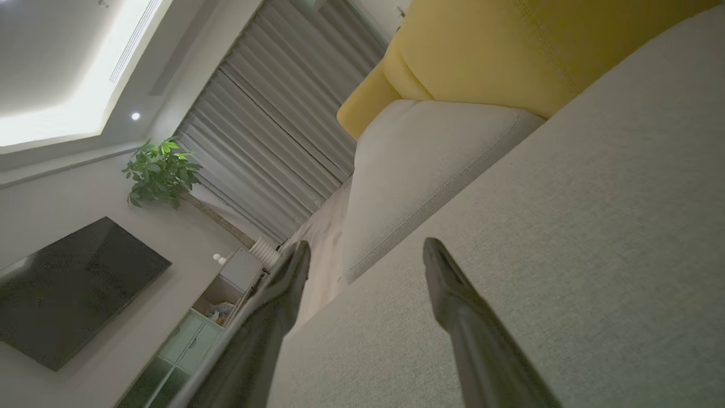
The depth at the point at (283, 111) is 3.53 metres.
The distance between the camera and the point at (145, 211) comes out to 2.93 metres.
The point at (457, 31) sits 0.61 metres from the camera.
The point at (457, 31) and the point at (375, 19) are 2.64 metres apart.
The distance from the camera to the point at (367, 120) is 2.74 metres.
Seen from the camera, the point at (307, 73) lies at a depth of 3.36 metres.
